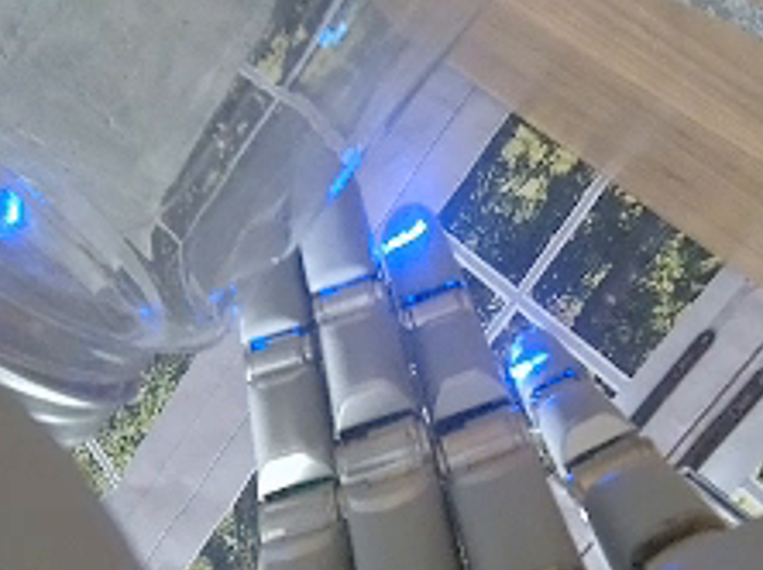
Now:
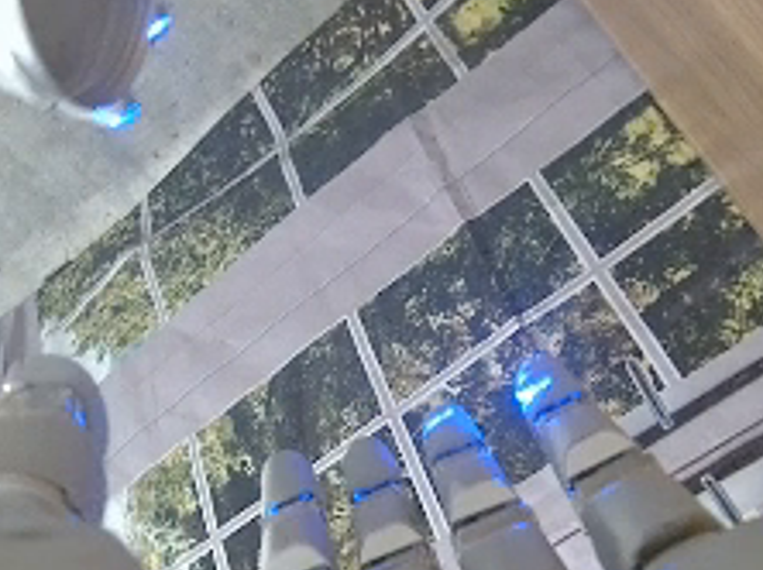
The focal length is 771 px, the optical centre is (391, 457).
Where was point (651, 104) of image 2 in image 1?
[520, 124]
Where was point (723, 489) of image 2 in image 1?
[703, 477]
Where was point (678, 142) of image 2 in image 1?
[556, 151]
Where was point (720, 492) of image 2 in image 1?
[702, 481]
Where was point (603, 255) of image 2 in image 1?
[519, 282]
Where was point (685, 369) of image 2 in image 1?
[631, 368]
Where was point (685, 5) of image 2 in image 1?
[519, 30]
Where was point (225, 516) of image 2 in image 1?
out of view
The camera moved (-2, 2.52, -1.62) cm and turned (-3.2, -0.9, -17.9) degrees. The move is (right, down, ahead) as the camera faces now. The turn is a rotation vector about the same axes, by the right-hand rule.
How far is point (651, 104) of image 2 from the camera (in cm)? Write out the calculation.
Same point in image 1: (520, 124)
Lens distortion: small, but non-square pixels can throw off triangulation
Depth ≈ 62.0 cm
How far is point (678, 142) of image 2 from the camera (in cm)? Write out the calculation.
Same point in image 1: (556, 151)
Lens distortion: small, but non-square pixels can throw off triangulation
Depth ≈ 59.6 cm
